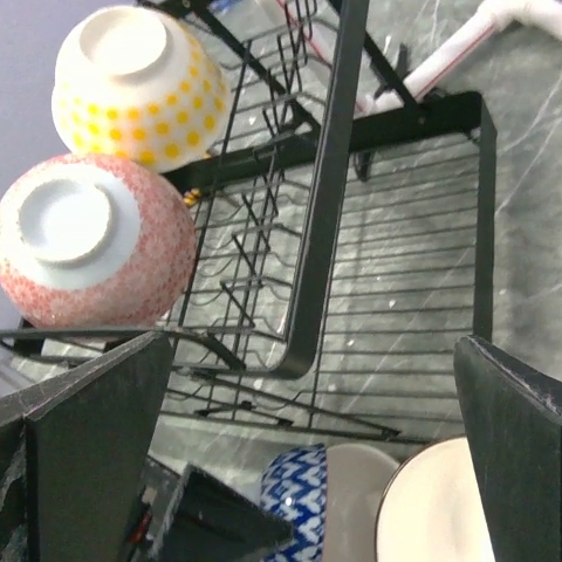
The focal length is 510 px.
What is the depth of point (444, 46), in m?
0.50
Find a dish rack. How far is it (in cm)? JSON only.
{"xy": [341, 289], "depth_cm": 50.1}
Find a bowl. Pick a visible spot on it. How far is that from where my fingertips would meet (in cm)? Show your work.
Where the fingertips would meet: at (311, 342), depth ~ 14.9 cm
Bowl: at (93, 225), depth ~ 26.0 cm
Ahead = object depth - fingertip depth = 26.0 - 14.9 = 11.1 cm
Right of the fingertips ~ -11.7 cm
Down from the fingertips ~ -4.6 cm
Straight-line distance = sqrt(ahead**2 + right**2 + down**2) = sqrt(11.1**2 + (-11.7)**2 + (-4.6)**2) = 16.8 cm
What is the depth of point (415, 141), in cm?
50.7
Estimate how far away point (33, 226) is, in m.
0.26
